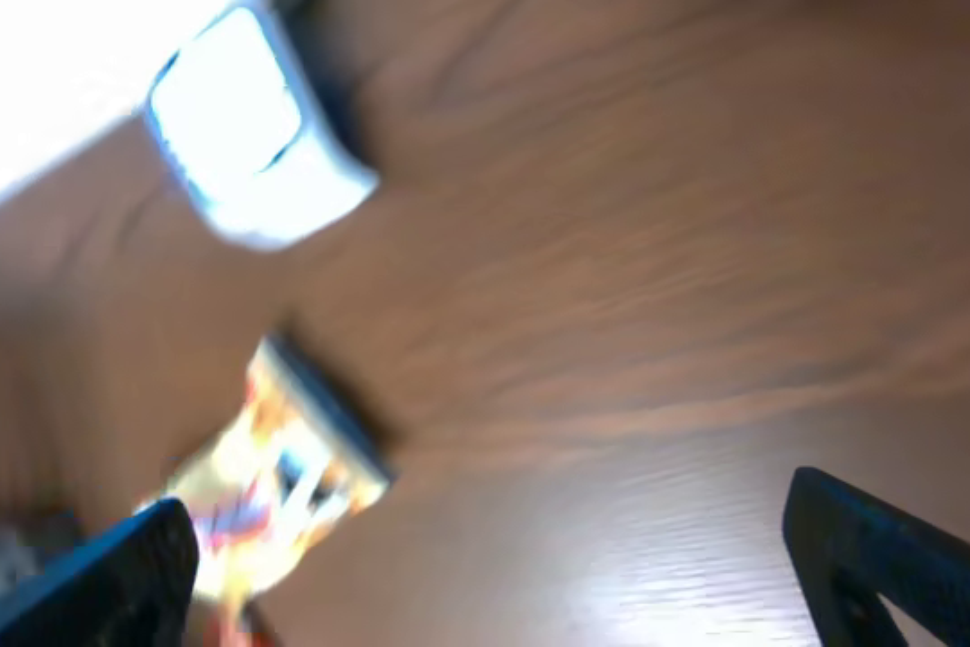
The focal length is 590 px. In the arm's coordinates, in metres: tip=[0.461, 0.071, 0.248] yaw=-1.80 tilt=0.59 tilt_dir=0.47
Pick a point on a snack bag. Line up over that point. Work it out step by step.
Snack bag: at (290, 469)
Where the gripper would land: (650, 388)
Offset right in the picture ≈ -0.213 m
Offset up in the picture ≈ -0.058 m
Picture right, in the arm's axes = (cos(yaw), sin(yaw)) = (cos(-1.80), sin(-1.80)) = (-0.227, -0.974)
Picture up, in the arm's axes = (-sin(yaw), cos(yaw)) = (0.974, -0.227)
Move = offset right × picture right + offset up × picture up = -0.213 × (-0.227, -0.974) + (-0.058) × (0.974, -0.227) = (-0.008, 0.221) m
New position = tip + move = (0.461, 0.071) + (-0.008, 0.221) = (0.453, 0.292) m
Distance to move = √((-0.008)² + 0.221²) = 0.221 m
Lined up to begin with (within 0.02 m)? 0.221 ≥ 0.02, so no
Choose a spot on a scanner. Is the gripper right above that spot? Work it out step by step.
Scanner: at (252, 124)
Where the gripper would land: (650, 388)
Offset right in the picture ≈ -0.215 m
Offset up in the picture ≈ 0.151 m
Picture right, in the arm's axes = (cos(yaw), sin(yaw)) = (cos(-1.80), sin(-1.80)) = (-0.227, -0.974)
Picture up, in the arm's axes = (-sin(yaw), cos(yaw)) = (0.974, -0.227)
Move = offset right × picture right + offset up × picture up = -0.215 × (-0.227, -0.974) + 0.151 × (0.974, -0.227) = (0.196, 0.175) m
New position = tip + move = (0.461, 0.071) + (0.196, 0.175) = (0.657, 0.246) m
Distance to move = √(0.196² + 0.175²) = 0.263 m
Lined up (within 0.02 m)? 0.263 ≥ 0.02, so no
